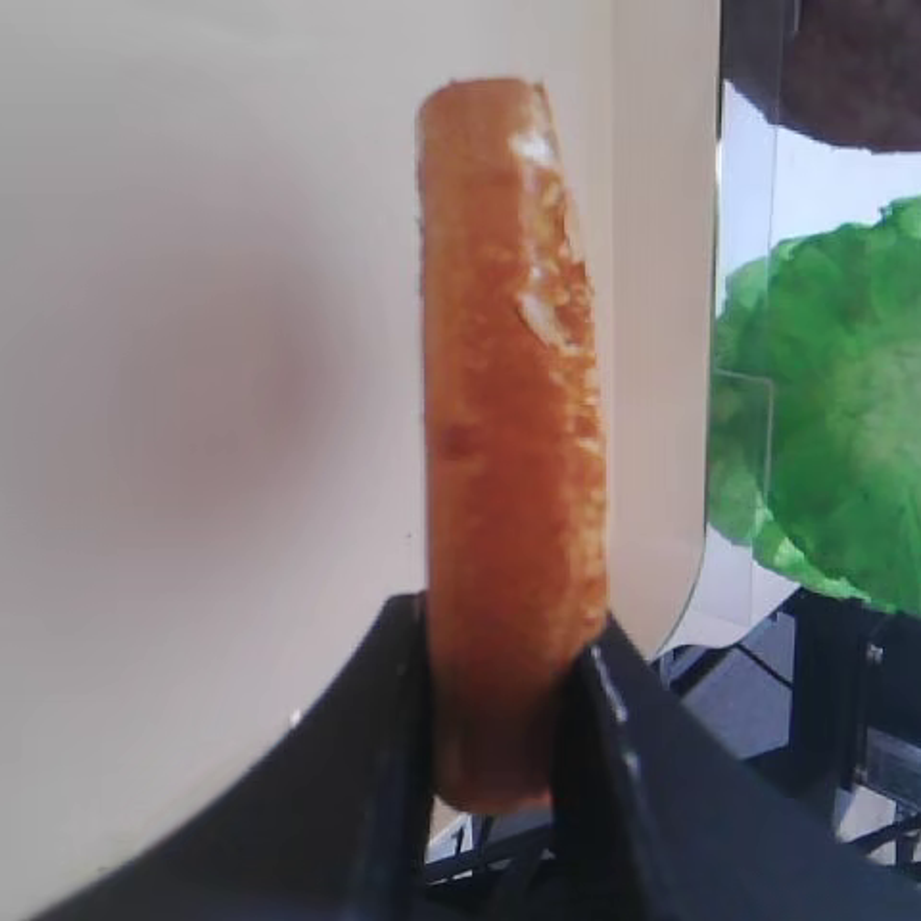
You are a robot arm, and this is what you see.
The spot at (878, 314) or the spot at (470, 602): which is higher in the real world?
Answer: the spot at (470, 602)
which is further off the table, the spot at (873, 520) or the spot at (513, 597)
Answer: the spot at (513, 597)
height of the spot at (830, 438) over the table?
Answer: 0.034 m
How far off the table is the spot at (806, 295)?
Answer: 0.024 m
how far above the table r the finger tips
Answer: 0.070 m
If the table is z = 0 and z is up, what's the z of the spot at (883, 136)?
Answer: 0.049 m
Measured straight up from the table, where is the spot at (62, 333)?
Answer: 0.000 m
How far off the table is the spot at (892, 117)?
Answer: 0.051 m
